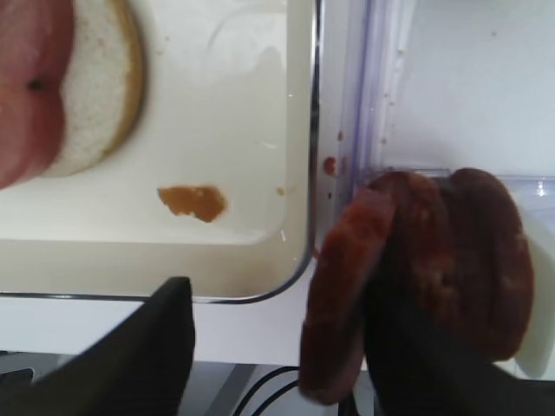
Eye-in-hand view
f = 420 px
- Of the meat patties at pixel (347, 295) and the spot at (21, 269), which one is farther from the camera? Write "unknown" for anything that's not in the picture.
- The spot at (21, 269)
